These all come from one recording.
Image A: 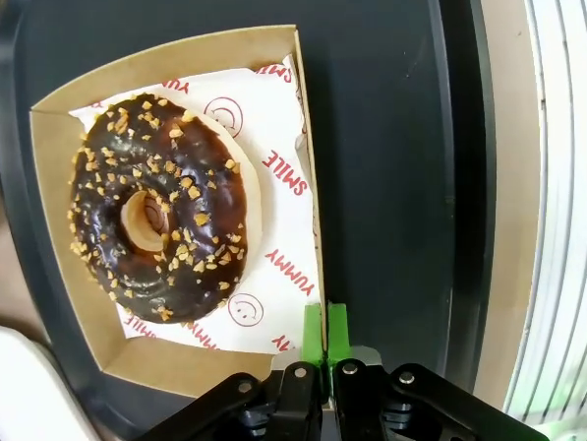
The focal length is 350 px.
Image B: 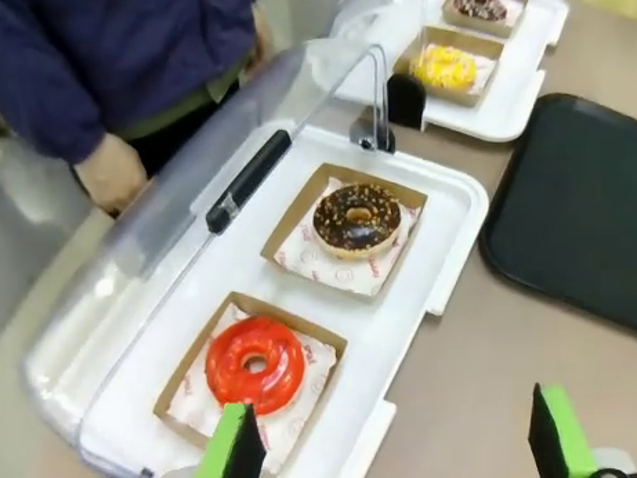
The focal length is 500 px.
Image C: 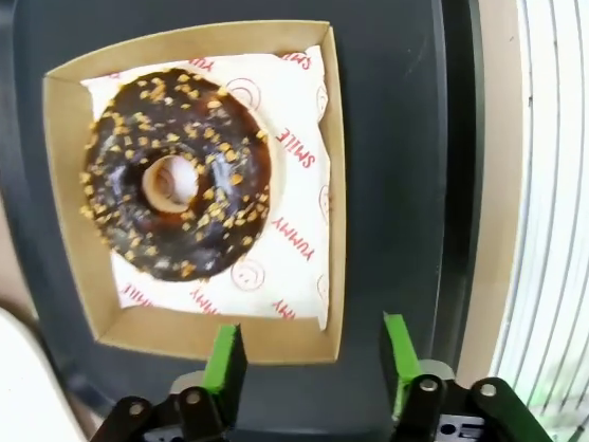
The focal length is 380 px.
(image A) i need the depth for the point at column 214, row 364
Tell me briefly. Roughly 17.5 cm from the viewpoint.
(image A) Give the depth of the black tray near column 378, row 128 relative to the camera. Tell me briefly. Maybe 13.8 cm.
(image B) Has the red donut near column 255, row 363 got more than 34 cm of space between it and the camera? Yep.
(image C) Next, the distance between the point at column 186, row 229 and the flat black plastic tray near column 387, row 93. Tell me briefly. Close to 11.0 cm.
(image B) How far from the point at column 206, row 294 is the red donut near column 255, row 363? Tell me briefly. The distance is about 10.6 cm.
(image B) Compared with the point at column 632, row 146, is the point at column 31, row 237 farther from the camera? Yep.
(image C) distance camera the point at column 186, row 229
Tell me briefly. I'd estimate 16.6 cm.
